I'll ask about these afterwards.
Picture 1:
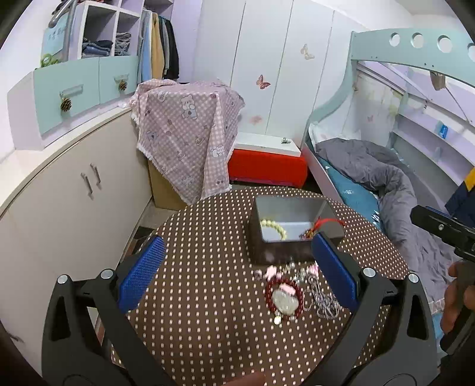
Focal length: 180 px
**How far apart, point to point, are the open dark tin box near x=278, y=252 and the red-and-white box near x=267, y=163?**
126.3 centimeters

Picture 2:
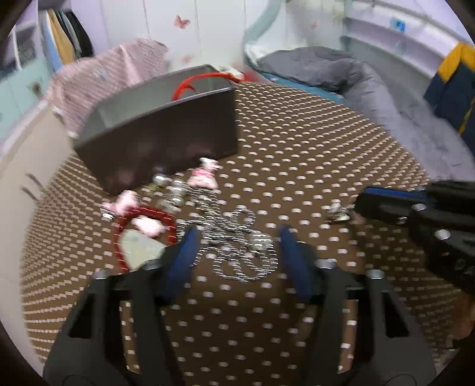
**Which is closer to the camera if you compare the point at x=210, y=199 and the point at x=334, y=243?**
the point at x=334, y=243

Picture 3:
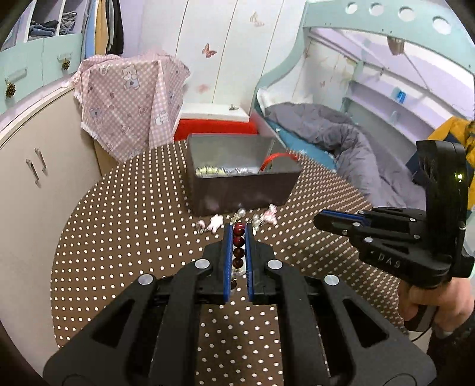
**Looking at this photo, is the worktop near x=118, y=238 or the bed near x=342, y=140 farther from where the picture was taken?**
the bed

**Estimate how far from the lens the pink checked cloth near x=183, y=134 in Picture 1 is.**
92.9 centimeters

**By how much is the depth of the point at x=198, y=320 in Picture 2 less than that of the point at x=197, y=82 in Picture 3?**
130.8 centimeters

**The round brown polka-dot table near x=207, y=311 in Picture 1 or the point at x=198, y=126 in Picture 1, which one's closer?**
the round brown polka-dot table near x=207, y=311 in Picture 1

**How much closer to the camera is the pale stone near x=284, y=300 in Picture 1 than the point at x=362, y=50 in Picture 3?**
109.1 centimeters

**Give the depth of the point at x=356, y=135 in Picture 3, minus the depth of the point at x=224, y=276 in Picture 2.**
80.7 centimeters

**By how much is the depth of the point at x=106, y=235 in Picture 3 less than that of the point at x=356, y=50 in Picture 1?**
86.5 centimeters

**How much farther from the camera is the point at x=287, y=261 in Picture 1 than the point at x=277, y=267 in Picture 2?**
15.8 centimeters

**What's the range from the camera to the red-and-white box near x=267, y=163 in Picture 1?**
146.9 centimeters

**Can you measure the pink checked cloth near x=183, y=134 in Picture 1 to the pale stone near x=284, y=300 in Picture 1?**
90.8 centimeters

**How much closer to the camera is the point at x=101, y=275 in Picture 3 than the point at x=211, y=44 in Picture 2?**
104.1 centimeters

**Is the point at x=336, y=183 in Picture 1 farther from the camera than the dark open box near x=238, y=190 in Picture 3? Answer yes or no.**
yes

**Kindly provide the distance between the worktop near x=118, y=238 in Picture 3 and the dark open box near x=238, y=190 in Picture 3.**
15.7 centimeters

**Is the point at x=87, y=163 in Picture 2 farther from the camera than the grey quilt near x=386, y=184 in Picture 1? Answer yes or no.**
no

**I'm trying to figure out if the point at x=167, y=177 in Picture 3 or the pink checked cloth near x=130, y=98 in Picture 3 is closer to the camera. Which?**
the point at x=167, y=177 in Picture 3

